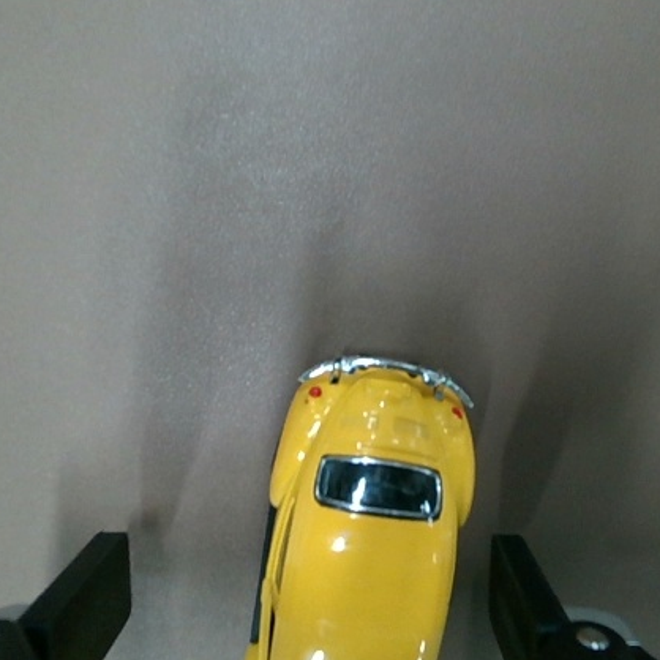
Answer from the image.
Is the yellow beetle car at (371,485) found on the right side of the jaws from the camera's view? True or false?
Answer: True.
